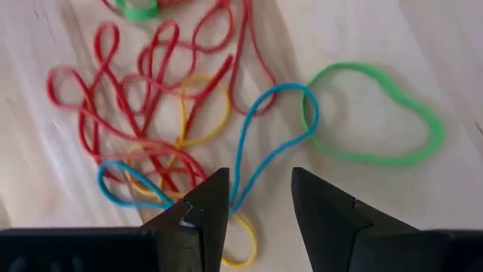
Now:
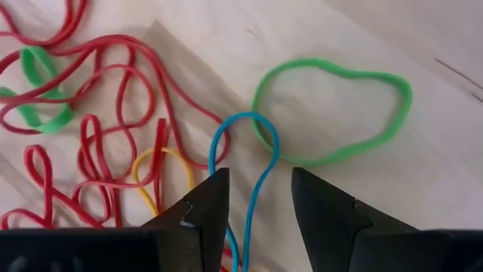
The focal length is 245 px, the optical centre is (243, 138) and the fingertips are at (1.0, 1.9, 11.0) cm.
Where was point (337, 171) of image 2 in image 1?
[354, 170]
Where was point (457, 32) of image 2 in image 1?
out of view
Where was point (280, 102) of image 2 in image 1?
[331, 93]
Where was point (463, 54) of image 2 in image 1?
out of view
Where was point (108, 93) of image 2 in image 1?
[195, 11]
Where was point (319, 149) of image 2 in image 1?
[346, 146]
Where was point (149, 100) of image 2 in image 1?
[225, 35]
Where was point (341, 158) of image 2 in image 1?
[361, 162]
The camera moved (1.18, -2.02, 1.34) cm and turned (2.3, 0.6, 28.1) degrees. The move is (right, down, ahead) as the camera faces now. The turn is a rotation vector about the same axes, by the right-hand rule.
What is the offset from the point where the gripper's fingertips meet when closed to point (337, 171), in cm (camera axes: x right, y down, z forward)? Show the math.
In image 1: (354, 170)
Lens distortion: small
With the camera's turn undone = (354, 170) rotated by (-2.3, -0.6, -28.1) degrees = (356, 124)
Disparity in y = 124 - 171 = -47 px
Pixels from centre = 124 - 138 = -14 px
Depth = (focal length · move down - pixels from centre · move ahead) / disparity = (245 · (-2.02) - (-14) · 1.34) / (-47) = (-494.9 - (-18.76)) / (-47) = -476.14 / (-47) = 10.1 cm
Right of the camera = (x - centre x) · depth / focal length = (337 - 243) · 10.1 / 245 = 3.9 cm
Down from the camera = (y - centre y) · depth / focal length = (171 - 138) · 10.1 / 245 = 1.4 cm
From the fingertips = (right, down, depth) - fingertips = (3.9, 1.4, 10.1) - (1.0, 1.9, 11.0) = (2.9, -0.5, -0.9) cm
Would the fingertips close on that exact spot? maybe
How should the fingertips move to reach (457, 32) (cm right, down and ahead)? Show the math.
In image 1: out of view, so can't triangulate
Depth ≈ 10.0 cm
Right of the camera = (x - centre x) · depth / focal length = (457 - 243) · 10.0 / 245 = 8.7 cm
Down from the camera = (y - centre y) · depth / focal length = (32 - 138) · 10.0 / 245 = -4.3 cm
From the fingertips = (right, down, depth) - fingertips = (8.7, -4.3, 10.0) - (1.0, 1.9, 11.0) = (7.7, -6.2, -1.0) cm
Would the fingertips close on that exact spot? no
